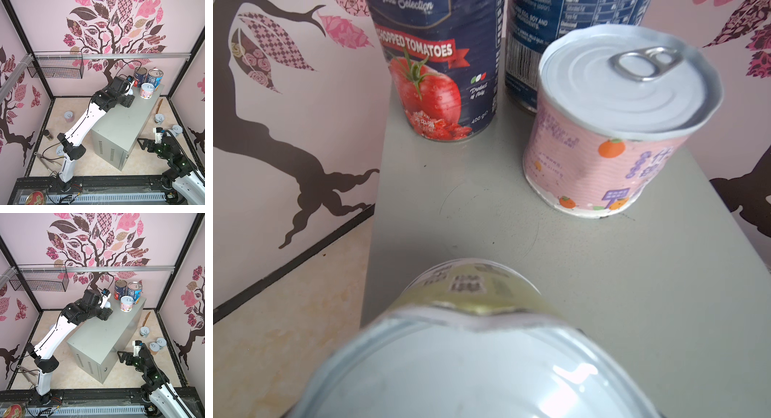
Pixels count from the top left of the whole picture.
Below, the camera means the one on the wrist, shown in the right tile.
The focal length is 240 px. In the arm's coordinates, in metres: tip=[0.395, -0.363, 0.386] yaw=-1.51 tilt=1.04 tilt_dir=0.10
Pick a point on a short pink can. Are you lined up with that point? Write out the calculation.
Short pink can: at (617, 124)
Spot straight below the gripper: (470, 353)
Offset right in the picture ≈ 0.063 m
Offset up in the picture ≈ 0.069 m
Picture right, in the arm's axes = (cos(yaw), sin(yaw)) = (cos(-1.51), sin(-1.51)) = (0.061, -0.998)
Picture up, in the arm's axes = (-sin(yaw), cos(yaw)) = (0.998, 0.061)
Move = offset right × picture right + offset up × picture up = 0.063 × (0.061, -0.998) + 0.069 × (0.998, 0.061) = (0.073, -0.059) m
Target = tip + move = (0.395, -0.363) + (0.073, -0.059) = (0.468, -0.422) m
Distance to move = √(0.073² + (-0.059)²) = 0.094 m
Lined up (within 0.02 m)? 0.094 ≥ 0.02, so no
